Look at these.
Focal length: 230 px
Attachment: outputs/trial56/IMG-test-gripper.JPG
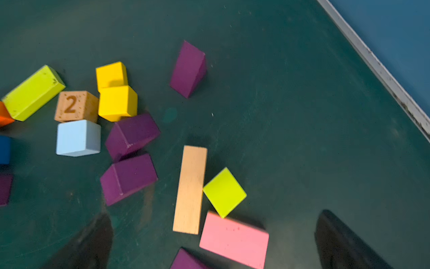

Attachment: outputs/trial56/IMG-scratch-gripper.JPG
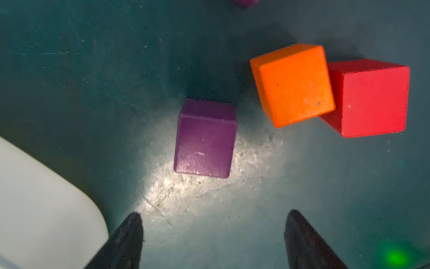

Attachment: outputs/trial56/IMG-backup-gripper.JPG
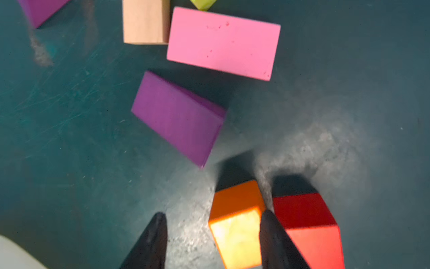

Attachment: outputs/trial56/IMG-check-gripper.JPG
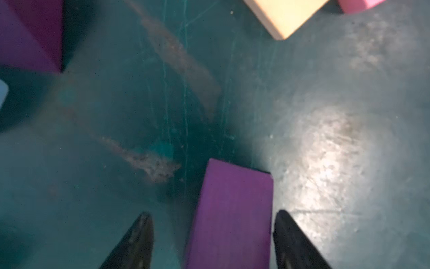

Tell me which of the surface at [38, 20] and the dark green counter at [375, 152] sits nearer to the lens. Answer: In the depth comparison of the surface at [38, 20] and the dark green counter at [375, 152], the closer one is the surface at [38, 20].
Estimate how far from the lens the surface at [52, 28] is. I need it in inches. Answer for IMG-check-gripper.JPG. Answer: The camera sees the surface at [52, 28] at a depth of 3.2 inches.
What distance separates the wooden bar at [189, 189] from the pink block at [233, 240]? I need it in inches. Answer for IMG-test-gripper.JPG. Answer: The wooden bar at [189, 189] and the pink block at [233, 240] are 2.3 inches apart.
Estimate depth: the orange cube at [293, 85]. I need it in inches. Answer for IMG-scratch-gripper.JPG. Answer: As far as I can tell, the orange cube at [293, 85] is 4.0 inches from the camera.
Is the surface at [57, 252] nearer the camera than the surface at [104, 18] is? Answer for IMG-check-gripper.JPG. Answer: no
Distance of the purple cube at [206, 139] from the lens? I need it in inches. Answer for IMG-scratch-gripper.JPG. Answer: The depth of the purple cube at [206, 139] is 4.4 inches.
